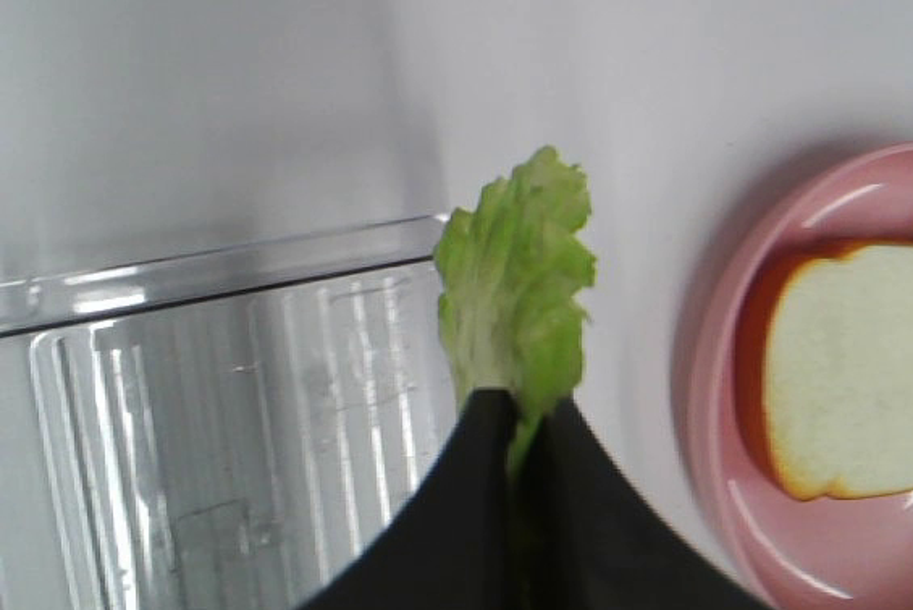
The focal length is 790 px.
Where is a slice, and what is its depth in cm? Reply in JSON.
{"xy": [892, 363], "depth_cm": 32.1}
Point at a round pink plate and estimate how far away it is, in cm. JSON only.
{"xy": [892, 576], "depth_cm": 35.0}
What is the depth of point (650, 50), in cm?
30.8
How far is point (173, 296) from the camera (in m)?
0.25
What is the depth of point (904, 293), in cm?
32.3
